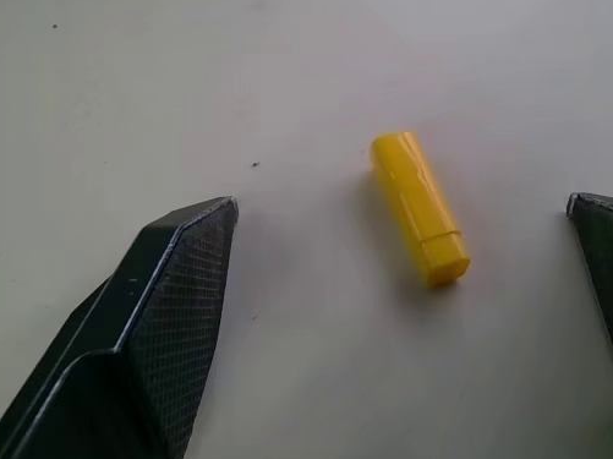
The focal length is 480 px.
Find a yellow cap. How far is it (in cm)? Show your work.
Position in the image: (432, 234)
Endpoints: (385, 134), (453, 281)
Size in the image = √((453 - 385)² + (281 - 134)²) = 162 px
True size ≈ 3.4 cm
Depth = focal length · true size / size in the image = 480 · 3.4 / 162 = 10.1 cm
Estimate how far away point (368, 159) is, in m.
0.12
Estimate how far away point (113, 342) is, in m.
0.06
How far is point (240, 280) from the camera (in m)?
0.10
